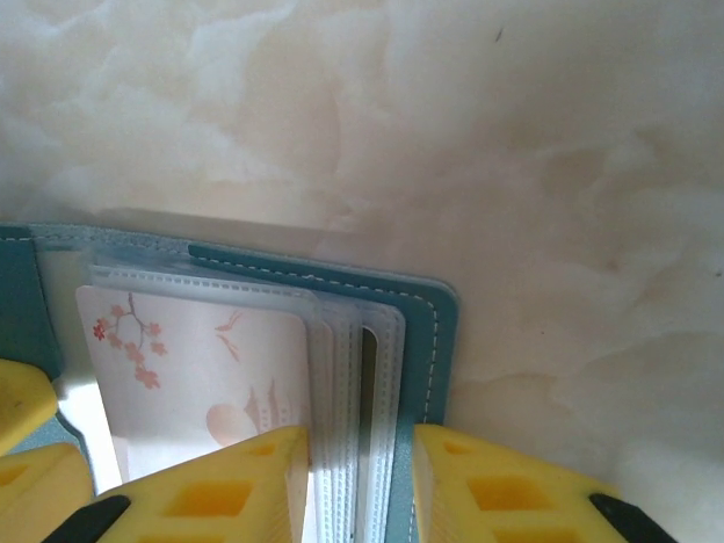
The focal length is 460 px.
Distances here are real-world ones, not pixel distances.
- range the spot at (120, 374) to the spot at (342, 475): 0.054 metres
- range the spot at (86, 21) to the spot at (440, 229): 0.081 metres
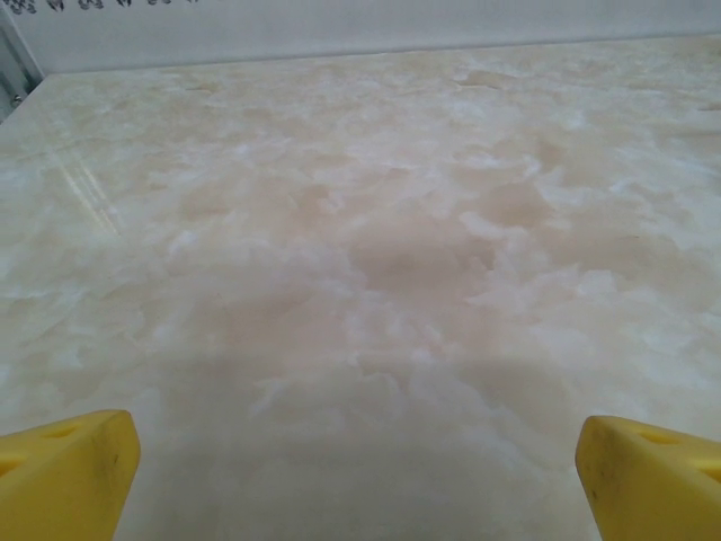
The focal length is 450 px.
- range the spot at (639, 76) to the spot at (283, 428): 0.354 metres
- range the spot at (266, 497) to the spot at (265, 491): 0.002 metres
